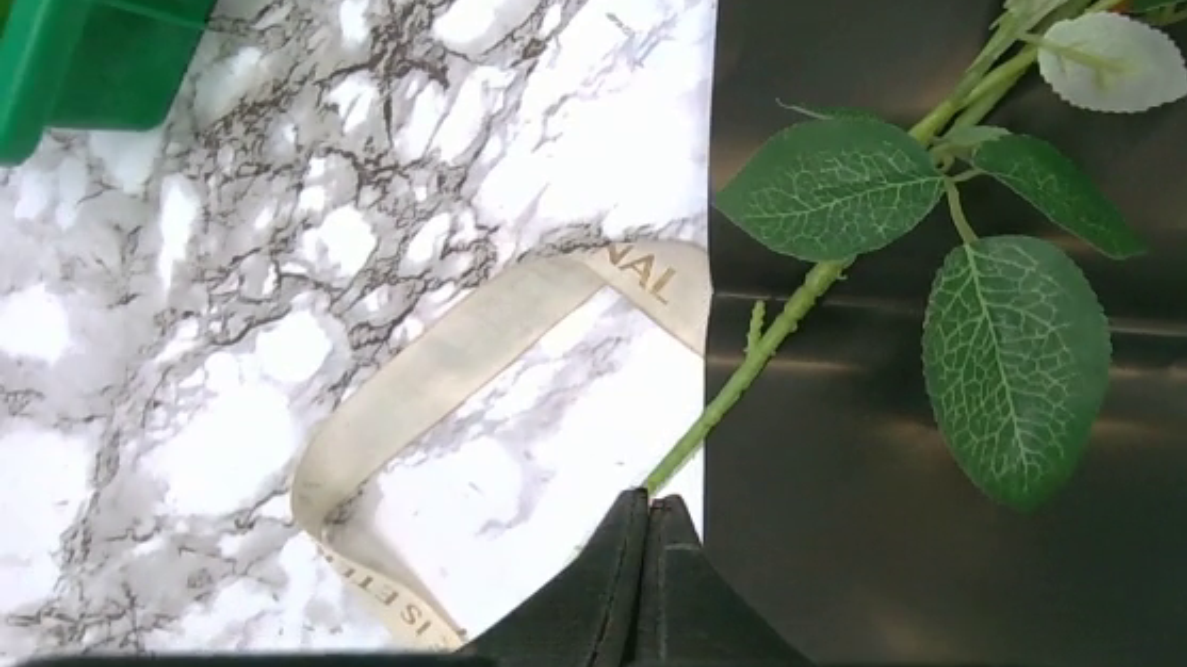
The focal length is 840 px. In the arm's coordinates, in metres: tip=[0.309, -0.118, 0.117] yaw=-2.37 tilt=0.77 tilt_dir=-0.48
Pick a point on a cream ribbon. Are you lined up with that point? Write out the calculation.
Cream ribbon: at (480, 337)
Where the gripper would land, going straight down: (768, 419)
Gap right in the picture ≈ -0.094 m
Gap up in the picture ≈ 0.023 m
Picture right, in the arm's axes = (cos(yaw), sin(yaw)) = (cos(-2.37), sin(-2.37)) = (-0.717, -0.697)
Picture up, in the arm's axes = (-sin(yaw), cos(yaw)) = (0.697, -0.717)
Move = gap right × picture right + gap up × picture up = -0.094 × (-0.717, -0.697) + 0.023 × (0.697, -0.717) = (0.083, 0.049) m
New position = tip + move = (0.309, -0.118) + (0.083, 0.049) = (0.392, -0.069) m
Distance to move = √(0.083² + 0.049²) = 0.096 m
Lined up (within 0.02 m)? 0.096 ≥ 0.02, so no
